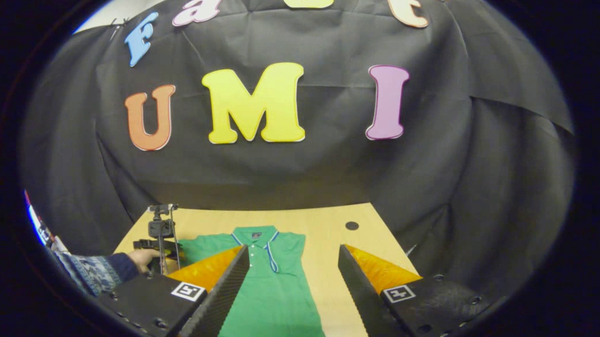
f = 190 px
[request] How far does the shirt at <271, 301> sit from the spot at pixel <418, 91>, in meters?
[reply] 0.927 meters
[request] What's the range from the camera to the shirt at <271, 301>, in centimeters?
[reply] 37.5 centimeters
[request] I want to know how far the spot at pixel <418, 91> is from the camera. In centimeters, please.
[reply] 54.0 centimeters
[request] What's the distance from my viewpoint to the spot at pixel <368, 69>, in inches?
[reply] 20.9 inches
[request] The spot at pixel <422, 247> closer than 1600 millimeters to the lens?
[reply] yep
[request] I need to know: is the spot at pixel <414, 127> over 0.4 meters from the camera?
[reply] yep
